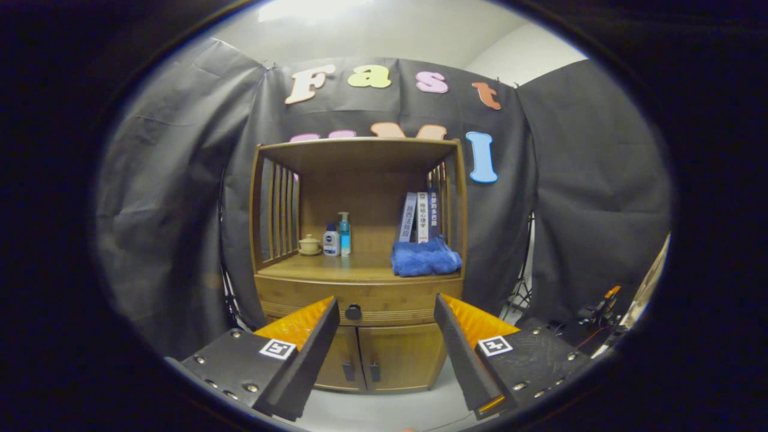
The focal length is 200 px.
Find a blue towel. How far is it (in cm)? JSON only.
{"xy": [420, 258], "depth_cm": 45.2}
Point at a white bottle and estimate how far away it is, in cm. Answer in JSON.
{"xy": [332, 246], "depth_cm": 69.1}
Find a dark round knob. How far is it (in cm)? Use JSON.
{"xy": [353, 314], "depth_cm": 40.2}
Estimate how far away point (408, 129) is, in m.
0.831
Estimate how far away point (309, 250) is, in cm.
67.3
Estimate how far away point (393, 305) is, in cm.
43.0
